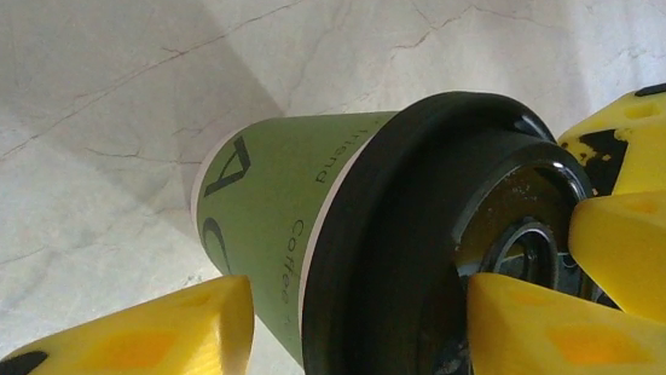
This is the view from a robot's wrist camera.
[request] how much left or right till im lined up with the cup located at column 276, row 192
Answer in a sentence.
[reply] In the left-right direction, the cup located at column 276, row 192 is displaced from the claw by 2.1 centimeters to the left.
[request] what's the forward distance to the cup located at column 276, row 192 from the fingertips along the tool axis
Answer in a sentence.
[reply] Projected onto the approach axis, the distance from the fingertips to the cup located at column 276, row 192 comes to 3.7 centimeters.
